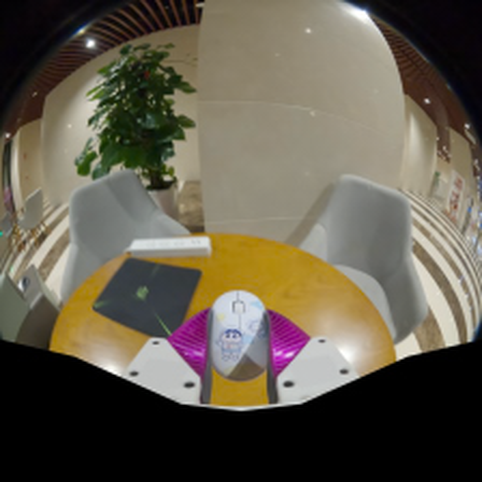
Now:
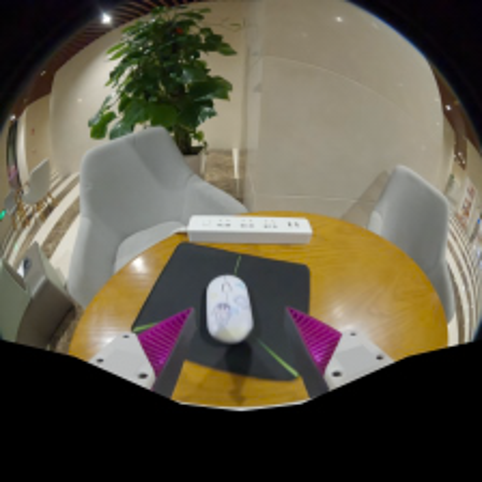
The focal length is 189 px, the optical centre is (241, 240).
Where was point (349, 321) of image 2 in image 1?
[223, 308]
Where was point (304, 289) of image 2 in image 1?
[192, 285]
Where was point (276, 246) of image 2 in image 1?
[184, 258]
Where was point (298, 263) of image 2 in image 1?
[194, 268]
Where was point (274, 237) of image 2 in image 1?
[181, 252]
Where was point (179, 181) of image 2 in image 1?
[146, 215]
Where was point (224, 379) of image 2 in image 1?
[132, 334]
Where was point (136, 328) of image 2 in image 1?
[95, 305]
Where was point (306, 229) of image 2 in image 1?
[205, 244]
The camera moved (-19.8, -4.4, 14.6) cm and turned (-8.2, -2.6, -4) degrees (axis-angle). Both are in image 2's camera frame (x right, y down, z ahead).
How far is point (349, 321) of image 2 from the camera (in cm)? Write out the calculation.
Same point in image 1: (223, 308)
Lens distortion: too large to triangulate
Depth ≈ 23.9 cm
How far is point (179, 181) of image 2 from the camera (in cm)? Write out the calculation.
Same point in image 1: (146, 215)
Lens distortion: too large to triangulate
Depth ≈ 83.5 cm
